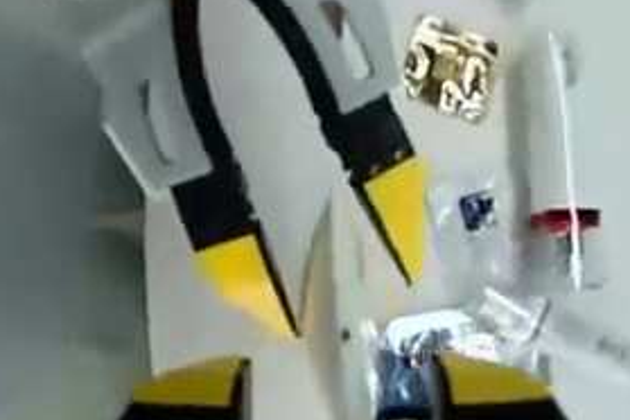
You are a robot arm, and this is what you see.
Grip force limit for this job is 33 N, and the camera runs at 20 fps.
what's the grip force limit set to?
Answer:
The grip force limit is 33 N.
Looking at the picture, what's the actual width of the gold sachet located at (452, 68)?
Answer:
66 mm
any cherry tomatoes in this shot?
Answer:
No, there aren't any cherry tomatoes in view.
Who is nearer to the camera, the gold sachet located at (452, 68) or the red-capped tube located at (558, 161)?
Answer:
the red-capped tube
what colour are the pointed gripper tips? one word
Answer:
Yellow
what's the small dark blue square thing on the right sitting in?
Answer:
a clear plastic bag
